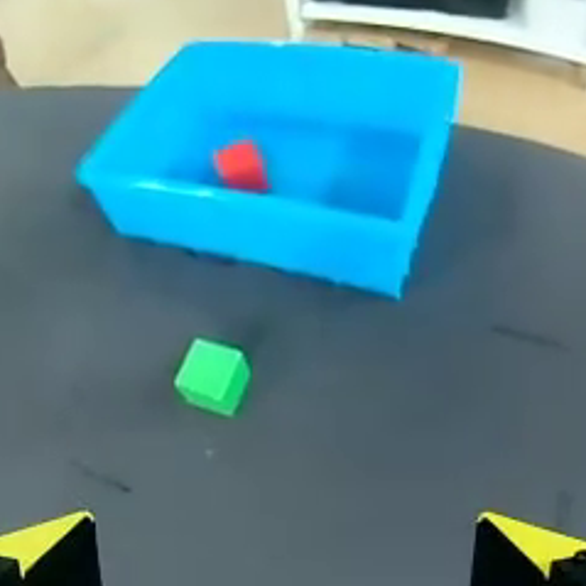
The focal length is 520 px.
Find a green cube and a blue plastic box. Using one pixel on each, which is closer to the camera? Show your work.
Green cube: at (214, 373), depth ~ 28.2 cm
Blue plastic box: at (349, 126), depth ~ 39.2 cm
Compare the depths: 28.2 < 39.2
Closer: green cube
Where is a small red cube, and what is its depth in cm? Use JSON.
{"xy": [241, 165], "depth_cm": 34.8}
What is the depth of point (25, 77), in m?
1.82
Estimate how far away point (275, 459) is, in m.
0.28
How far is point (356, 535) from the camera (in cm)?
25.9
